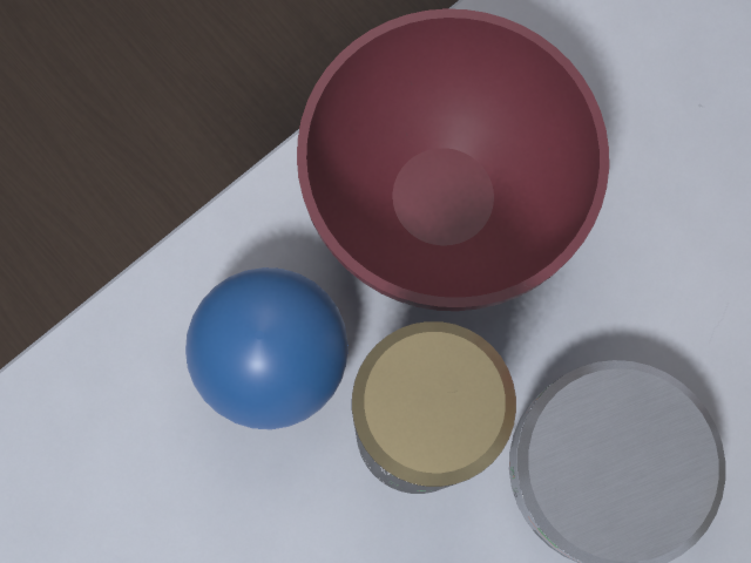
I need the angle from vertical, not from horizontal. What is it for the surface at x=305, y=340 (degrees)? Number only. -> 57
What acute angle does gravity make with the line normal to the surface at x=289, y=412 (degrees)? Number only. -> 65
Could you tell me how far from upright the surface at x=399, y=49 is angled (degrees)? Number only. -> 15
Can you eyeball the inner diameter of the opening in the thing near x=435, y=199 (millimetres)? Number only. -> 118
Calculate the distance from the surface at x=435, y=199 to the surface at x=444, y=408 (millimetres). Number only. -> 170
